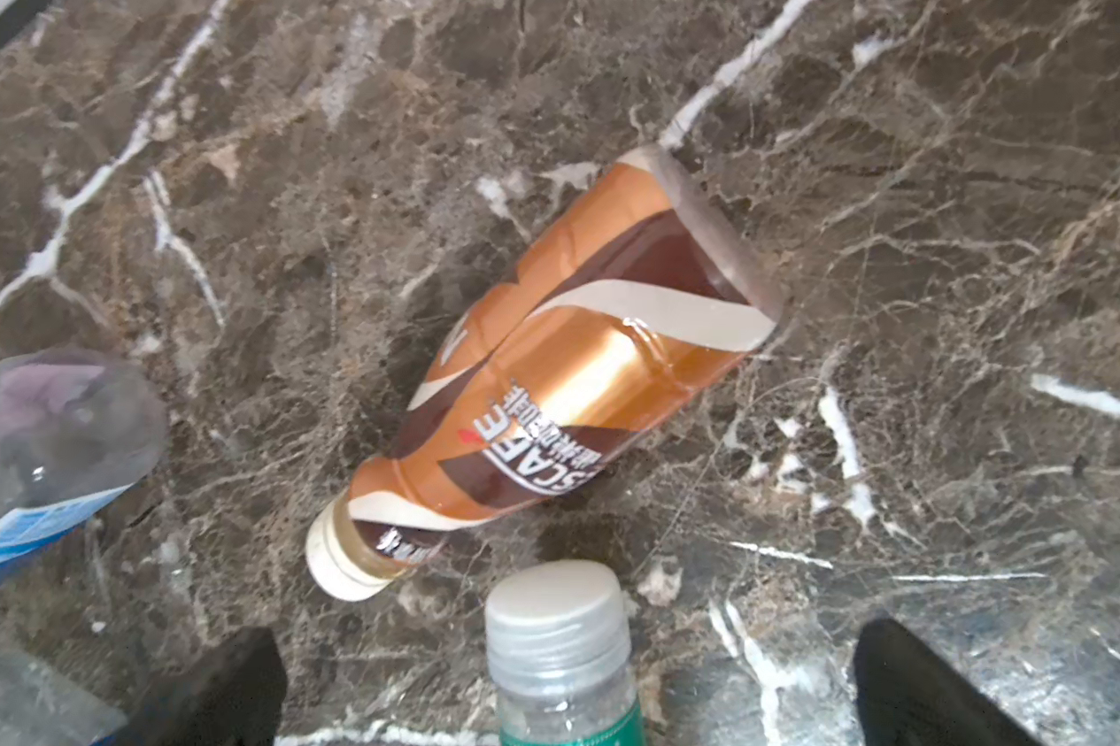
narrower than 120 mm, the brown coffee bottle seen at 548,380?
Yes
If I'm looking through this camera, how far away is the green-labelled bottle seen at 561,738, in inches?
6.0 in
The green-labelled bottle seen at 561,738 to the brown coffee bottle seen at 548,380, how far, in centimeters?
8.8 cm
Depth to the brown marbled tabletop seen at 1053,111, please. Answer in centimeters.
16.8 cm
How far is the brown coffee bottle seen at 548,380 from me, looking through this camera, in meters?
0.143 m
